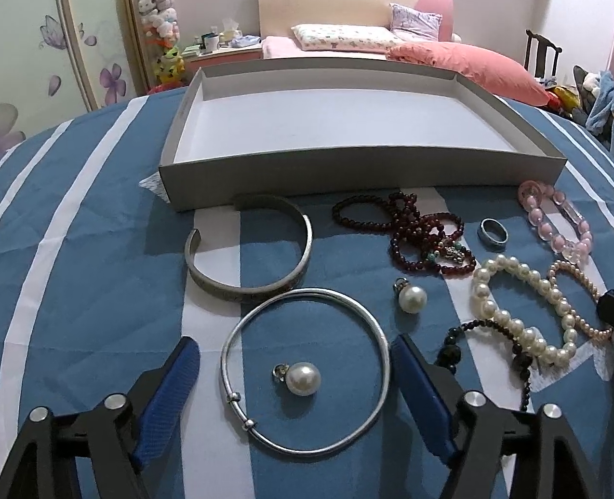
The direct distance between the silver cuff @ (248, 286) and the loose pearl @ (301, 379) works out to 5.3 centimetres.
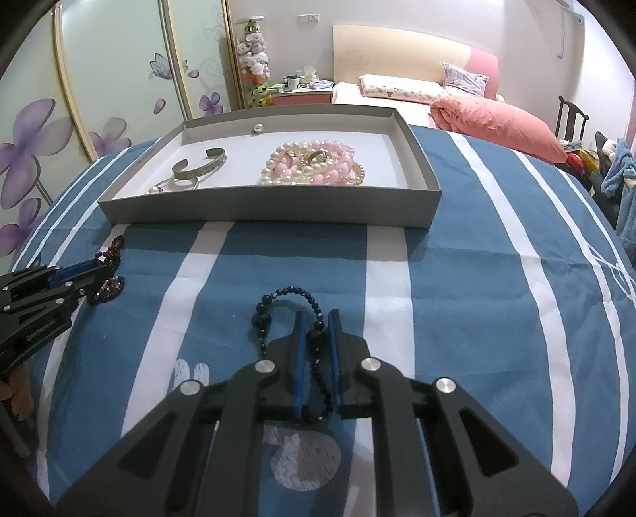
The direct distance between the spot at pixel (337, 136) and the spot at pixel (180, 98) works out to 148.3 centimetres.
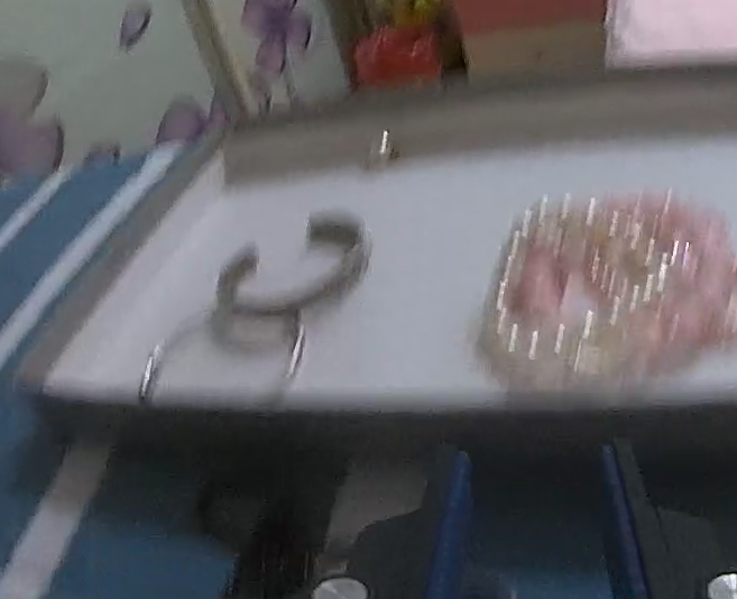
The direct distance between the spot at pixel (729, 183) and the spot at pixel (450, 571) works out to 22.9 centimetres.
